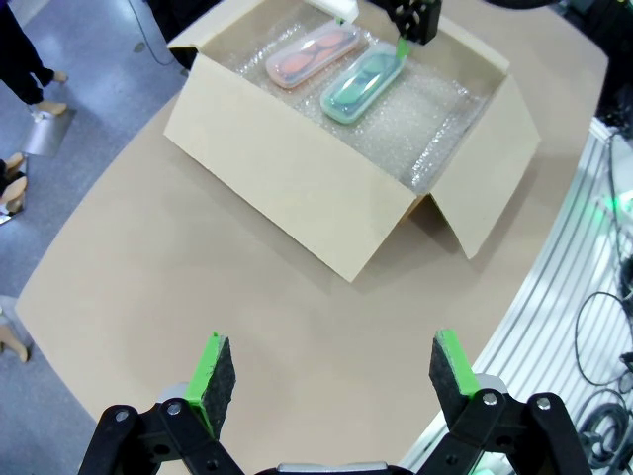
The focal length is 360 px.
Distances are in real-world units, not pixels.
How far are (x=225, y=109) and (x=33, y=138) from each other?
1.766m

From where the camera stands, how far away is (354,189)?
1.284 feet

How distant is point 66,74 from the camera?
1496 millimetres

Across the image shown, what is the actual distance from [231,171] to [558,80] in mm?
632

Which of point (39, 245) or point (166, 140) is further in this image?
point (39, 245)

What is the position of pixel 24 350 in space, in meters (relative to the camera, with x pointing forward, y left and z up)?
(1.192, 1.330, -0.491)

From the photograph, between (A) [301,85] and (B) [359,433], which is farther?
(A) [301,85]

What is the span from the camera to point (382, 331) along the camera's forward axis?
0.439 meters

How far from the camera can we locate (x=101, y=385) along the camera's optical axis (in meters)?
0.415

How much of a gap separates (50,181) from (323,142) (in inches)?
64.24

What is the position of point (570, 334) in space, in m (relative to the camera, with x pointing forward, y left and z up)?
(0.571, -0.505, -0.183)

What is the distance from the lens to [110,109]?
1.463 metres

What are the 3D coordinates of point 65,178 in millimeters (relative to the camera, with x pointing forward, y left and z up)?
(1381, 1176, 303)

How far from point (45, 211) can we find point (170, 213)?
1390 mm

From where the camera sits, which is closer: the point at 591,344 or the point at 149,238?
the point at 149,238

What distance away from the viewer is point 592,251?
2.004ft

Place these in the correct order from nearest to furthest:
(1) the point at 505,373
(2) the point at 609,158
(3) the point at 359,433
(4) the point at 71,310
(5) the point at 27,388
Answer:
1. (3) the point at 359,433
2. (4) the point at 71,310
3. (1) the point at 505,373
4. (2) the point at 609,158
5. (5) the point at 27,388

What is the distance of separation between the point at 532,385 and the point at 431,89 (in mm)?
555

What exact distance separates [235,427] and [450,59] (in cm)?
60.5

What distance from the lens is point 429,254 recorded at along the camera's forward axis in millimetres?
461

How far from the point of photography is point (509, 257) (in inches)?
18.13

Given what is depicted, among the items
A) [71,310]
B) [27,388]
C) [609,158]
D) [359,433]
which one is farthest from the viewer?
[27,388]

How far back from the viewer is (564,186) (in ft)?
1.598
